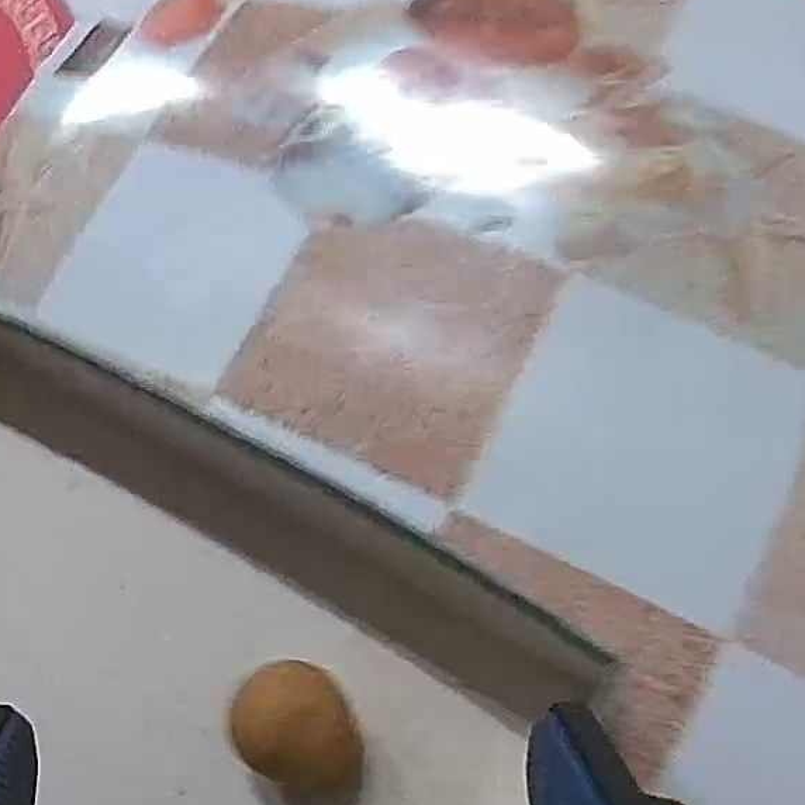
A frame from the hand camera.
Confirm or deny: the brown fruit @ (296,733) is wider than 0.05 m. no
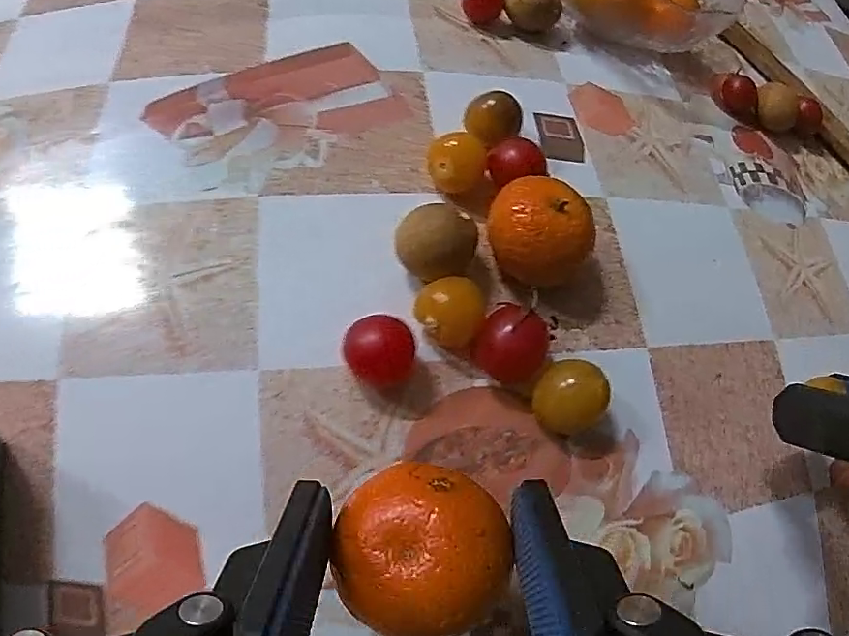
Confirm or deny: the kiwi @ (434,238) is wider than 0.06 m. no
